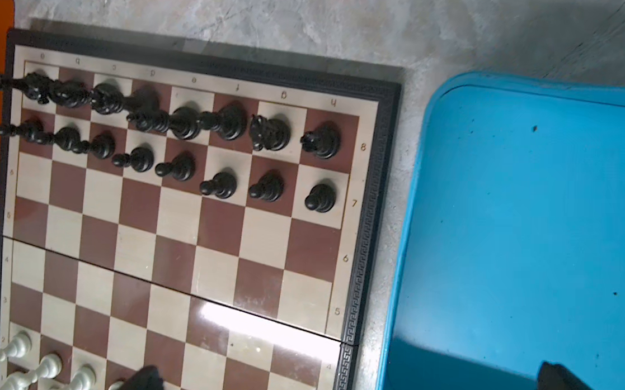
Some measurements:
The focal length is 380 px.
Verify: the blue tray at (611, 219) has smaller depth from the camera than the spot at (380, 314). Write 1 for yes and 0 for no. 1
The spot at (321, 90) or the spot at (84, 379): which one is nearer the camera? The spot at (321, 90).
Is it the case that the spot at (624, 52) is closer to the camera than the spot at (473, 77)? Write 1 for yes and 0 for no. 0
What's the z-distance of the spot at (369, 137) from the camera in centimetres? 21.0 centimeters.
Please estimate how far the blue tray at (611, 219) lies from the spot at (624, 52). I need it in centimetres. 8.2 centimeters.
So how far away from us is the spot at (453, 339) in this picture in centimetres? 22.0 centimeters.
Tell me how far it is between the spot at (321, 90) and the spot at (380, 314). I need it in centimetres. 13.2 centimeters.
